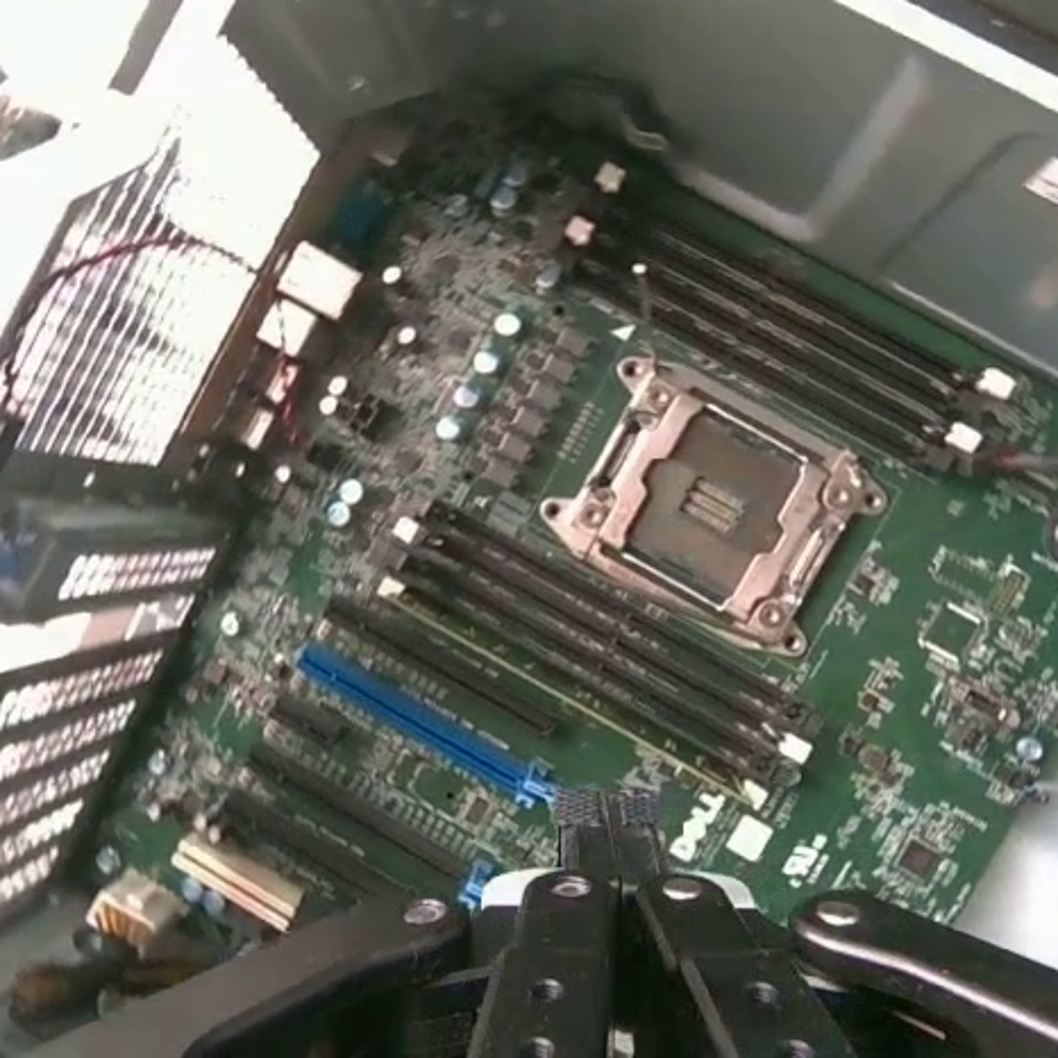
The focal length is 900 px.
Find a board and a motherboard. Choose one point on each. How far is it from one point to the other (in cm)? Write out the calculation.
Board: at (950, 661), depth: about 30.5 cm
Motherboard: at (632, 507), depth: about 30.6 cm
Difference across the image: about 12.1 cm
Depth difference = 30.6 - 30.5 = 0.1 cm
Total distance = sqrt(difference across the image^2 + depth difference^2) = sqrt(12.1^2 + 0.1^2) = 12.1 cm
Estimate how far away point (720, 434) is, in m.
0.31
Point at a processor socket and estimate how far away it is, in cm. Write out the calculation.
Location: (714, 507)
Edge pixels: (604, 449), (823, 563)
Span in the image = sqrt((823 - 604)^2 + (563 - 449)^2) = 247 px
True span: about 8.4 cm
Depth = focal length * true span / span in the image = 900 * 8.4 / 247 = 30.6 cm
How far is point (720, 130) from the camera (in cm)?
27.0
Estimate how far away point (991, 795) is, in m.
0.30
